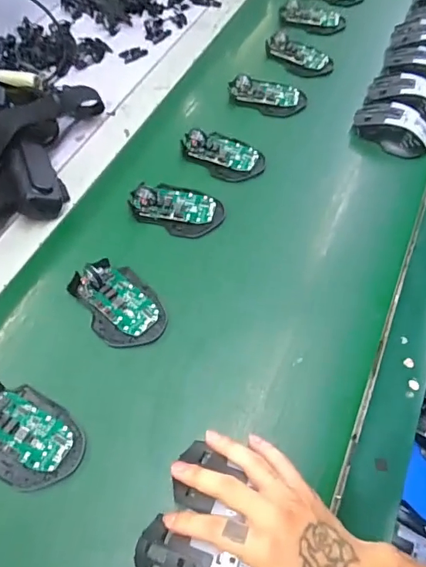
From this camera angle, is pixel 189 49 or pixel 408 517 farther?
pixel 189 49

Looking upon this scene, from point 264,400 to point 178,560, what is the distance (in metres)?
0.28

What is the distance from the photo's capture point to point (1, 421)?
405 mm

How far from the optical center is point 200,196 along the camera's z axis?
22.30 inches

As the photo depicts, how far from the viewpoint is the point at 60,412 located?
41.7cm

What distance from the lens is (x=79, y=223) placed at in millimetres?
545

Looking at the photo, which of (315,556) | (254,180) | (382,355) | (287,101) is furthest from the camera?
(287,101)

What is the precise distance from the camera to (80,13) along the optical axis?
0.80 meters

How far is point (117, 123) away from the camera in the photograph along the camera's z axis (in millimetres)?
654

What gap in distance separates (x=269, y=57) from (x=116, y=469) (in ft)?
2.15

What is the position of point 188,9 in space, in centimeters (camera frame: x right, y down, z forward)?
(-4.1, -47.8, 81.4)

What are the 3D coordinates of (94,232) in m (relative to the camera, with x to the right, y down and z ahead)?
(-0.139, -0.059, 0.538)

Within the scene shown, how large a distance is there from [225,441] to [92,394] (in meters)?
0.21

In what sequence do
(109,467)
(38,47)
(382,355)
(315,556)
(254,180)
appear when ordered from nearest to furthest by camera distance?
(315,556), (382,355), (109,467), (254,180), (38,47)

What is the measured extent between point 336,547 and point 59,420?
264mm

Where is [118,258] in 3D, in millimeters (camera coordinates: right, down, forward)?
(-109, -28, 529)

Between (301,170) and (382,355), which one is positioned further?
(301,170)

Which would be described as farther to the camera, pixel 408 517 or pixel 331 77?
pixel 331 77

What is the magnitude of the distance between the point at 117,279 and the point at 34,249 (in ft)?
0.37

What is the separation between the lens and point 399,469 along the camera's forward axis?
38.8 centimetres

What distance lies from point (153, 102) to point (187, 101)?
0.05 meters

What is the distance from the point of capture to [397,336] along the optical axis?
1.497 feet

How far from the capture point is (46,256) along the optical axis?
521 millimetres
